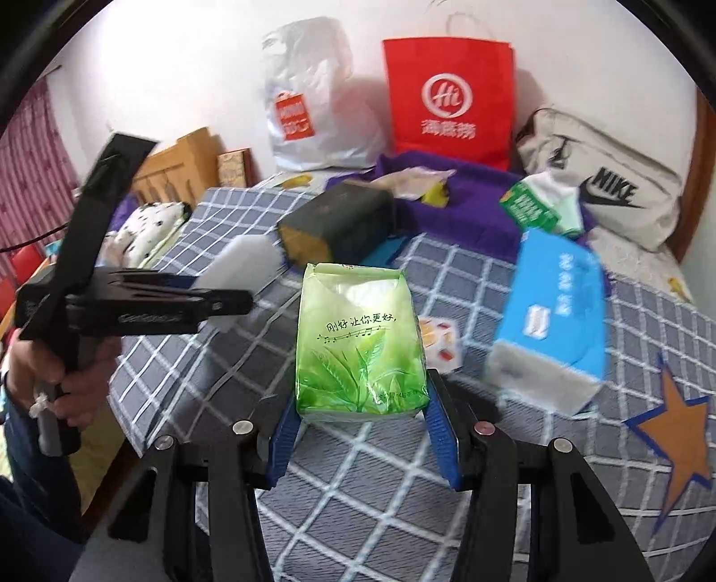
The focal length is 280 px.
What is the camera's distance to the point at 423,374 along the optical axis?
10.7cm

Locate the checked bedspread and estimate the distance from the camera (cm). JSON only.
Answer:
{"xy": [548, 416], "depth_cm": 16.1}

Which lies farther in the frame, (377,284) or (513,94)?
(513,94)

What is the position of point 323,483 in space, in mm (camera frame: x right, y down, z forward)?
(-27, 121, 156)

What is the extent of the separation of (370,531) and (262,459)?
4.76 inches

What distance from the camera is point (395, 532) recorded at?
127mm

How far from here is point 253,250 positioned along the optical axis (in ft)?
0.666

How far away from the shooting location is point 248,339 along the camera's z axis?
9.60 inches

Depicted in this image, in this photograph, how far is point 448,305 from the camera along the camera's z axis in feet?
0.819

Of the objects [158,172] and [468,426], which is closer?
[468,426]

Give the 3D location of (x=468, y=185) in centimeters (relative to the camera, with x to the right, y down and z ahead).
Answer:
(17.9, -20.3, 41.4)

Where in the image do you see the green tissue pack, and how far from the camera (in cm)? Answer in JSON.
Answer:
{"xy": [359, 342], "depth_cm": 11.3}

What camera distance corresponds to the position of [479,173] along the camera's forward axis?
0.412 metres

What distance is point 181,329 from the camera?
12.6cm

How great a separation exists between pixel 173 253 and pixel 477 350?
455 millimetres

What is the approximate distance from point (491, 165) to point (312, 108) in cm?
33.8

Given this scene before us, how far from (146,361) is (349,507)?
10.45 inches

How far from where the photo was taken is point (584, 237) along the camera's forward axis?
250 mm

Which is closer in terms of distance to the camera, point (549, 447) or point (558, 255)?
point (549, 447)
